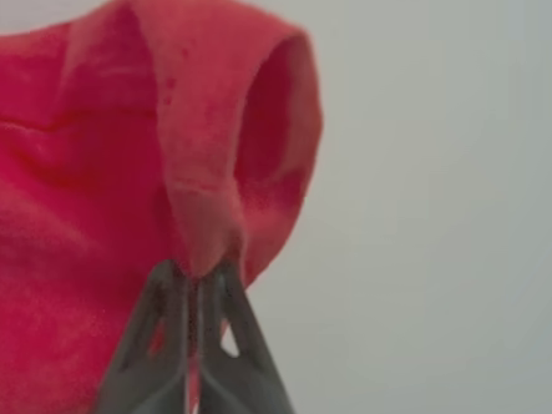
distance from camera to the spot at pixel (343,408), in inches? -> 10.3
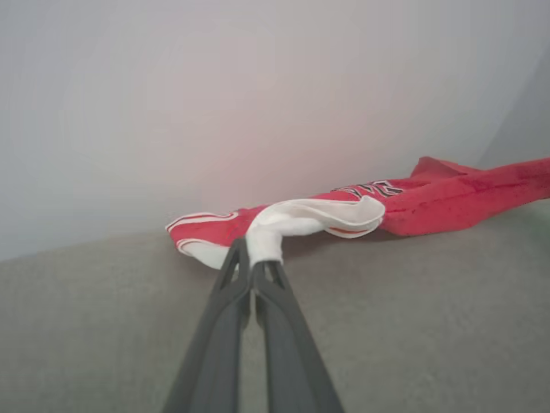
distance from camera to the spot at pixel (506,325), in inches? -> 8.8
